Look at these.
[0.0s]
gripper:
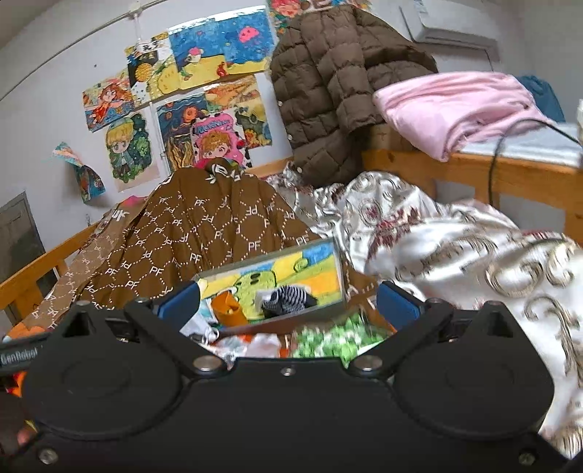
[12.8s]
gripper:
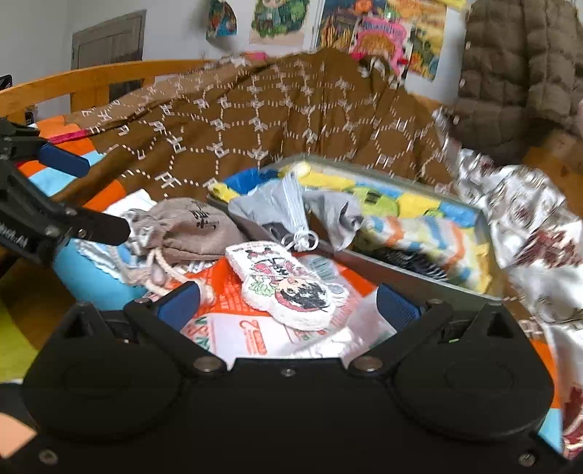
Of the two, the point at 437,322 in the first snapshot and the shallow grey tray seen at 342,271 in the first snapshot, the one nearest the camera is the point at 437,322 in the first snapshot.
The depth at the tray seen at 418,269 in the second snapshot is twenty-six centimetres.
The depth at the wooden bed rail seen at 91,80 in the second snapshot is forty-five centimetres.
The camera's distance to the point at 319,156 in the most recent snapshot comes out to fifty-seven centimetres.
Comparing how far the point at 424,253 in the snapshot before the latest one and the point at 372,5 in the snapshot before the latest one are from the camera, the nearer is the point at 424,253 in the snapshot before the latest one.
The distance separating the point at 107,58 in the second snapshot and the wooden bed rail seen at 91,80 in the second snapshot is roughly one hundred thirty-two centimetres.
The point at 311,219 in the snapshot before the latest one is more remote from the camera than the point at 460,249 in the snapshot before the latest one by forty-eight centimetres.
